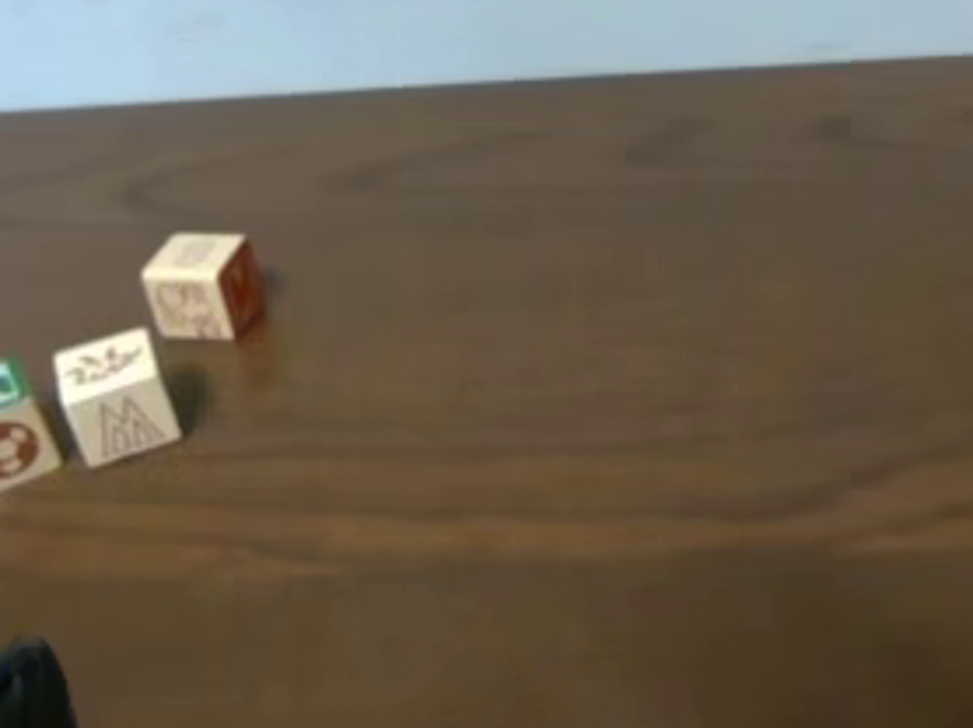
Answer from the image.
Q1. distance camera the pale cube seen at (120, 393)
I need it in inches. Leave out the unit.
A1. 14.1

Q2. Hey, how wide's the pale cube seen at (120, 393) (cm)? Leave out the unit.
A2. 3.1

